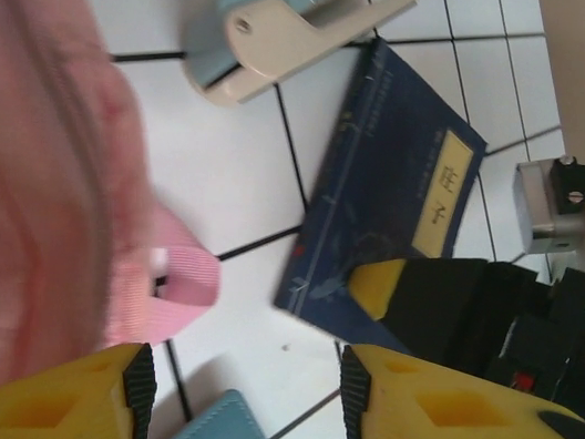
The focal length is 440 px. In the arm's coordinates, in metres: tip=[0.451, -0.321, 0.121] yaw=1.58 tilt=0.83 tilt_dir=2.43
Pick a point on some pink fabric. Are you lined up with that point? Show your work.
Pink fabric: pixel (27, 222)
Where the gripper would land if it went straight down: (92, 315)
Gap right in the image ~ -0.038 m
Gap up in the image ~ 0.031 m
Image right, in the arm's axes = (cos(yaw), sin(yaw)) = (cos(1.58), sin(1.58)) = (-0.009, 1.000)
Image up, in the arm's axes = (-sin(yaw), cos(yaw)) = (-1.000, -0.009)
Move = gap right * image right + gap up * image up = -0.038 * (-0.009, 1.000) + 0.031 * (-1.000, -0.009) = (-0.031, -0.038) m
Goal = tip + move = (0.451, -0.321) + (-0.031, -0.038) = (0.420, -0.359) m
Distance to move = sqrt((-0.031)**2 + (-0.038)**2) = 0.049 m
Lined up (within 0.02 m)? 0.049 >= 0.02, so no
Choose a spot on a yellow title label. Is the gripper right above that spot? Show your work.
Yellow title label: pixel (455, 155)
Where the gripper would land if it went straight down: (92, 315)
Gap right in the image ~ 0.257 m
Gap up in the image ~ 0.100 m
Image right, in the arm's axes = (cos(yaw), sin(yaw)) = (cos(1.58), sin(1.58)) = (-0.009, 1.000)
Image up, in the arm's axes = (-sin(yaw), cos(yaw)) = (-1.000, -0.009)
Move = gap right * image right + gap up * image up = 0.257 * (-0.009, 1.000) + 0.100 * (-1.000, -0.009) = (-0.102, 0.256) m
Goal = tip + move = (0.451, -0.321) + (-0.102, 0.256) = (0.349, -0.065) m
Distance to move = sqrt((-0.102)**2 + 0.256**2) = 0.276 m
Lined up (within 0.02 m)? 0.276 >= 0.02, so no
